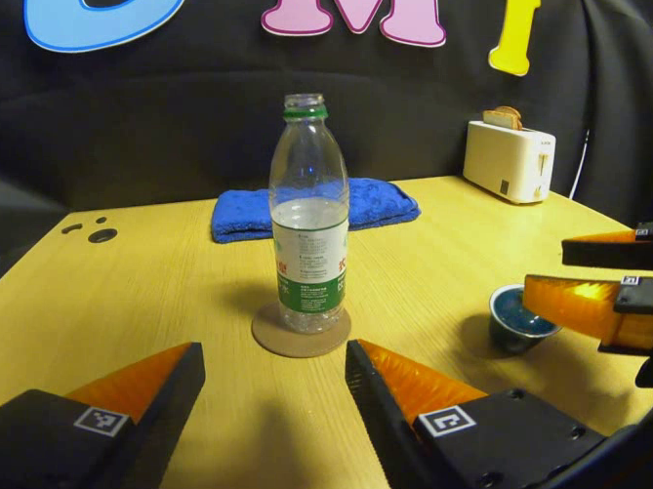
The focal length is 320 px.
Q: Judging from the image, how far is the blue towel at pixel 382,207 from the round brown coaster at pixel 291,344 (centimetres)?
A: 30.8cm
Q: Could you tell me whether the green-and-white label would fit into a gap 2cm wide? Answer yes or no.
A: no
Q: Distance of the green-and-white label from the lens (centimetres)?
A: 22.6cm
